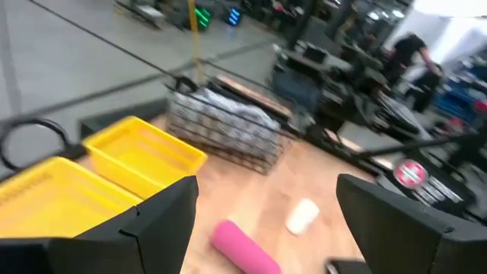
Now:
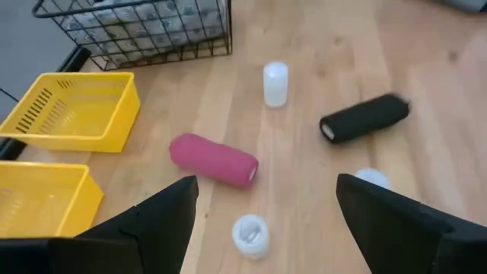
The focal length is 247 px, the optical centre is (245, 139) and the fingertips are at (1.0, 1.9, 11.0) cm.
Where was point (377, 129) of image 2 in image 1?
out of view
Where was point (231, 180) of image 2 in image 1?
out of view
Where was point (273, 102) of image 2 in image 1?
[294, 227]
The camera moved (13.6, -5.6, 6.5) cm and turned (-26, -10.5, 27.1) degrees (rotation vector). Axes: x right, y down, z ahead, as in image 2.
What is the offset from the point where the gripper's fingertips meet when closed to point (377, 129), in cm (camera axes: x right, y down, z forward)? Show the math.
Same point in image 1: out of view, so can't triangulate
Depth ≈ 29.8 cm
Right of the camera ≈ 16.1 cm
Down from the camera ≈ -1.3 cm
Offset = (right, down, depth) - fingertips = (16.1, -1.3, 29.8) - (1.0, 1.9, 11.0) = (15.1, -3.2, 18.8) cm
Would closing now pinch that exact spot? no
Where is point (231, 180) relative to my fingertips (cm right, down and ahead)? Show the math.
Same point in image 1: out of view, so can't triangulate
Depth ≈ 27.4 cm
Right of the camera = (x - centre x) × depth / focal length = (231 - 245) × 27.4 / 247 = -1.6 cm
Down from the camera = (y - centre y) × depth / focal length = (180 - 139) × 27.4 / 247 = 4.5 cm
Offset = (right, down, depth) - fingertips = (-1.6, 4.5, 27.4) - (1.0, 1.9, 11.0) = (-2.6, 2.6, 16.4) cm
Would closing now pinch that exact spot? no
